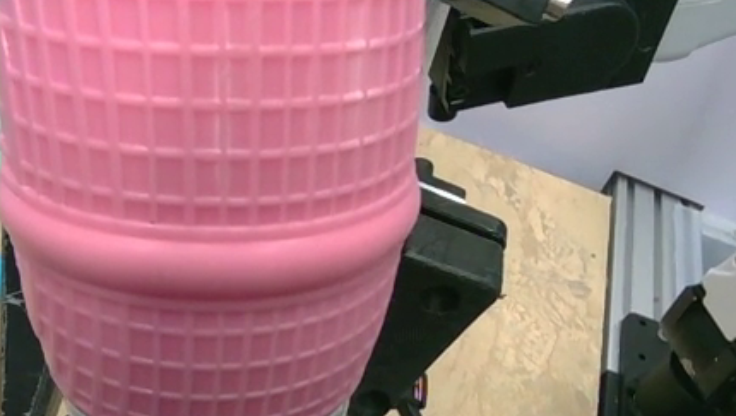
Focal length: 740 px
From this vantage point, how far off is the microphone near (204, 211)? 6.5 cm
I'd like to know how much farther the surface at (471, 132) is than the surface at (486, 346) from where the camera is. 21.3 cm
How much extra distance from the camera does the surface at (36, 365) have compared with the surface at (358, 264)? 7.6 cm
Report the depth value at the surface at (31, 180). 6.6 cm
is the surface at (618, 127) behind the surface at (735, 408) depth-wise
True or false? True
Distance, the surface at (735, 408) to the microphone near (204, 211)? 57.3 cm
